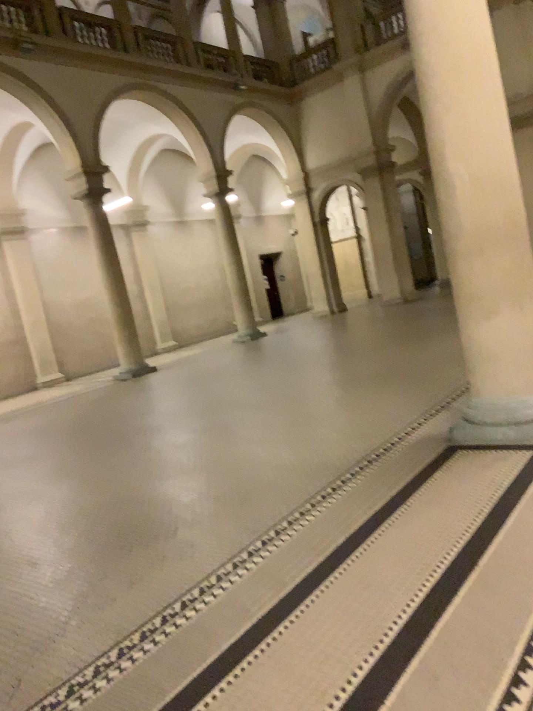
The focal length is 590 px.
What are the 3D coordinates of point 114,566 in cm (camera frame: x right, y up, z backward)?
(-86, -125, -336)

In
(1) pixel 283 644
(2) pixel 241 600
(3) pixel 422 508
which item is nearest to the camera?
(1) pixel 283 644

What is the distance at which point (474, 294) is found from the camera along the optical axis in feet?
13.1

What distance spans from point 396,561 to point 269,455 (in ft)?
6.90

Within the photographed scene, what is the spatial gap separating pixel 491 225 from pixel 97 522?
3362 millimetres

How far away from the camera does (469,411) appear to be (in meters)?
4.15

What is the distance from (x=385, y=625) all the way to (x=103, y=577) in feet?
5.53

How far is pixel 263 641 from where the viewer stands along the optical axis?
2.33 metres

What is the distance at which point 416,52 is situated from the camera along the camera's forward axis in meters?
3.91

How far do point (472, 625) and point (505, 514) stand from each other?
0.94m

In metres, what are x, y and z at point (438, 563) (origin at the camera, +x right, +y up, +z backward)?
(0.77, -0.96, -2.61)

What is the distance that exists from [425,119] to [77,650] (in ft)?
12.3

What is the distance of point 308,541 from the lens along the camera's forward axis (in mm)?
3201

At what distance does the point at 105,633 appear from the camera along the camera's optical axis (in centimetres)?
266

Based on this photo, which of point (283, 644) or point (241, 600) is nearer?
point (283, 644)

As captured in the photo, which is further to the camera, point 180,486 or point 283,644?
point 180,486

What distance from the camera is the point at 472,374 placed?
163 inches

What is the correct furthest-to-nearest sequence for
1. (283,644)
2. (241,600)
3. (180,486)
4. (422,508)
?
(180,486)
(422,508)
(241,600)
(283,644)

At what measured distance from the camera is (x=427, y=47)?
388 cm

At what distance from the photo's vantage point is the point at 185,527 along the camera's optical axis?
3.71 metres

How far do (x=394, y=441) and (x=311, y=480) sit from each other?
0.88 metres

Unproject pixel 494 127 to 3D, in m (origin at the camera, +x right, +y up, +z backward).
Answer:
(1.46, 1.40, -3.76)
